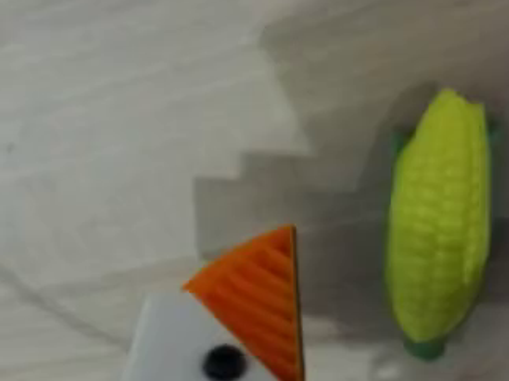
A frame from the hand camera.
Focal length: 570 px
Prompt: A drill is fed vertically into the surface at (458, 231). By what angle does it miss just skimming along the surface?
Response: Approximately 82°

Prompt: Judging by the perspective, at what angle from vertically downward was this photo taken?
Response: Approximately 25°

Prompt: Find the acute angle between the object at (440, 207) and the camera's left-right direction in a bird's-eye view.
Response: Approximately 88°

